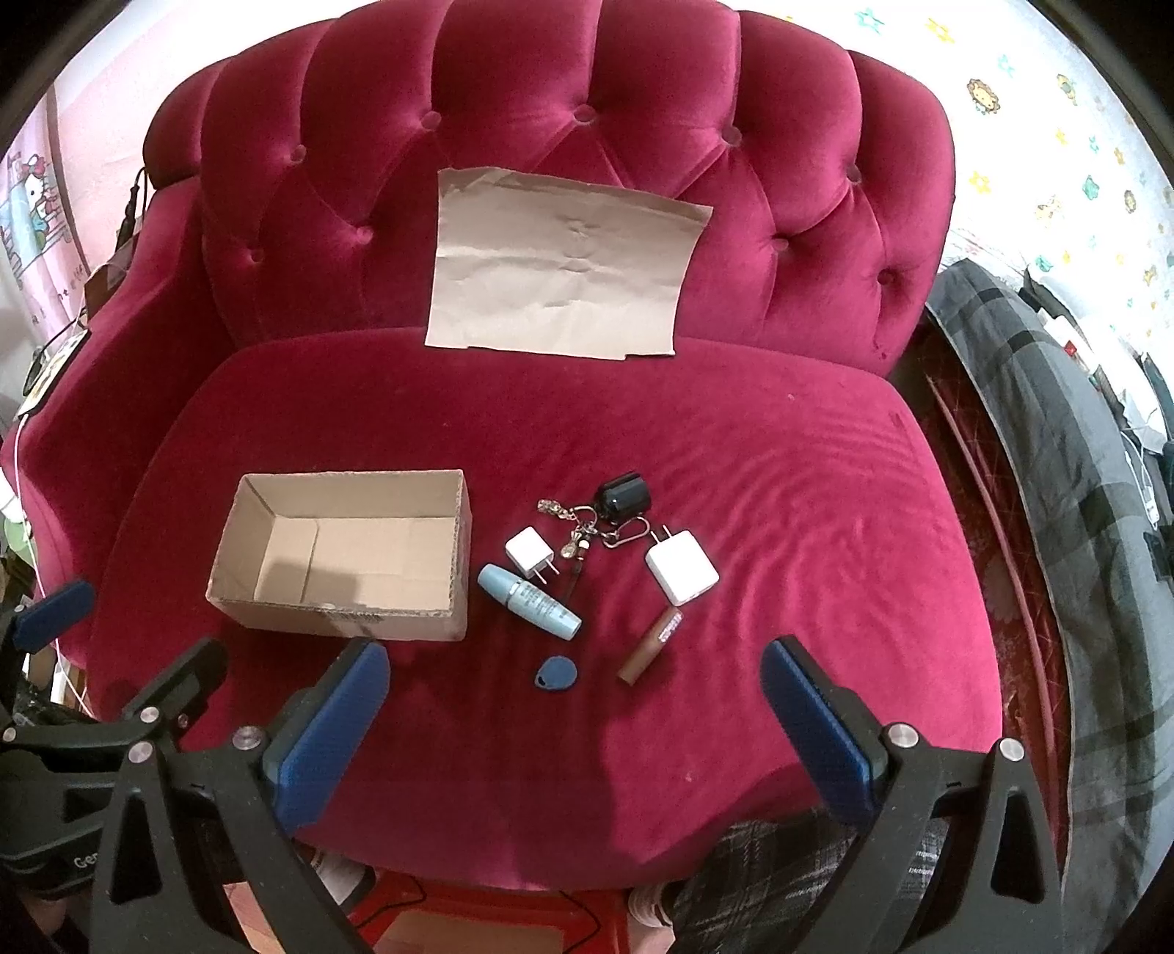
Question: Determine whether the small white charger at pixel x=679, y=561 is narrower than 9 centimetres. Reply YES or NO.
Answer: YES

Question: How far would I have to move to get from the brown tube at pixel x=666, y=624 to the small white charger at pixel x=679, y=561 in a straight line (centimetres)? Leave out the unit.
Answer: 5.2

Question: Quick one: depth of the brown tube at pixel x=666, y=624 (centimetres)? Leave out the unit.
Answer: 34.2

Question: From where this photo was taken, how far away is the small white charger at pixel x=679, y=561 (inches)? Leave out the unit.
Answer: 14.2

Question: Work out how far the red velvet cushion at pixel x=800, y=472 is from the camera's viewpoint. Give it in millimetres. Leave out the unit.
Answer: 450

